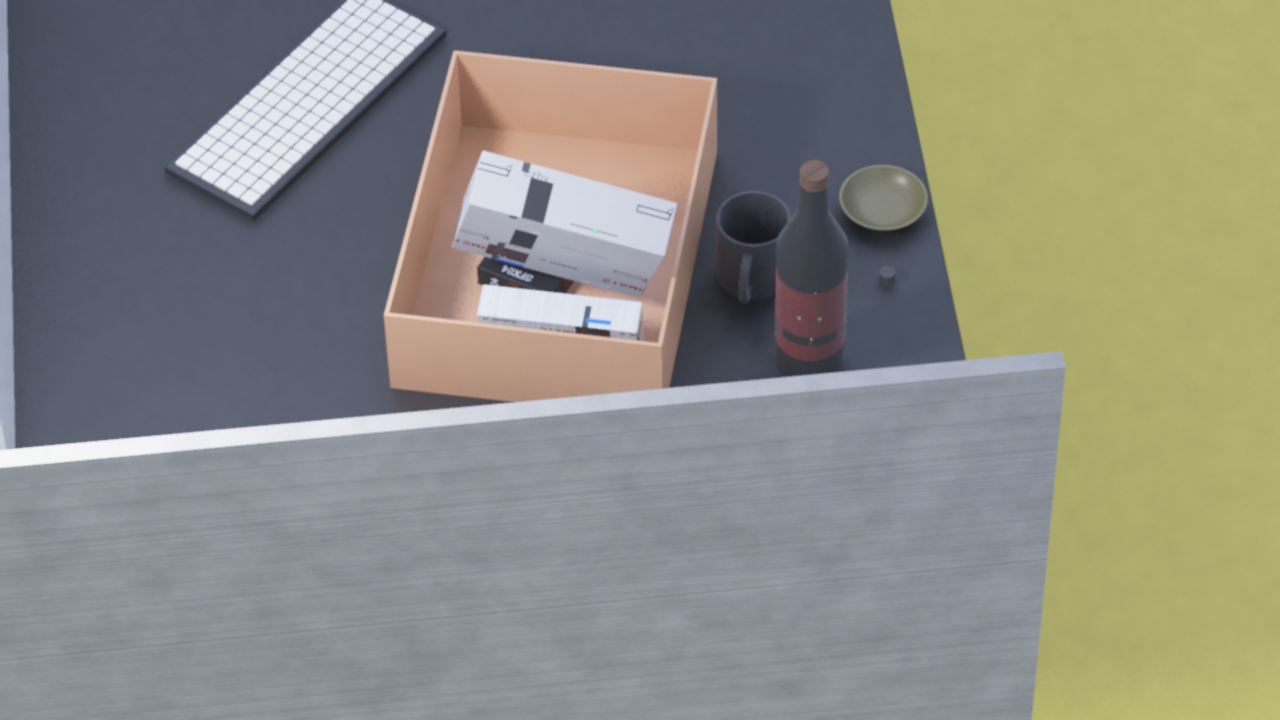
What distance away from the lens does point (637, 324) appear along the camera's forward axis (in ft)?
14.885

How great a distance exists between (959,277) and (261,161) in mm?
1263

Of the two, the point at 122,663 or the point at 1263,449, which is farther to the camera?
the point at 1263,449

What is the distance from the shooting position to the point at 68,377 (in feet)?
15.216

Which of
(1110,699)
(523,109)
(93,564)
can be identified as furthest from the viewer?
(1110,699)

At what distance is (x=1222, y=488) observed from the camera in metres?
5.493

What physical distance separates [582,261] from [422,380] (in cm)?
22.1

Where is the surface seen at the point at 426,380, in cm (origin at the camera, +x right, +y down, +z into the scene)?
(-23.2, 2.2, 460.2)

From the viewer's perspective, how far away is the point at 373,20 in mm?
4964

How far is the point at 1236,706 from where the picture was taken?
207.42 inches

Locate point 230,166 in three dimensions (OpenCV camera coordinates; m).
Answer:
(-0.465, -0.220, 4.818)

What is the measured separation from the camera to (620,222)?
4477 mm

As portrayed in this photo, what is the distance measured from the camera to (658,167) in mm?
4824

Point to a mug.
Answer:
(749,244)

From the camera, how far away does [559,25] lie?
497.8cm

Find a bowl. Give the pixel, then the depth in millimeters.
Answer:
[883,197], 4788 millimeters

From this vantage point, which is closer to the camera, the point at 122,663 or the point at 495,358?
the point at 122,663

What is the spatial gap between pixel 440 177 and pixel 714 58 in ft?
1.262

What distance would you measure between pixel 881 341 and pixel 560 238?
398 mm
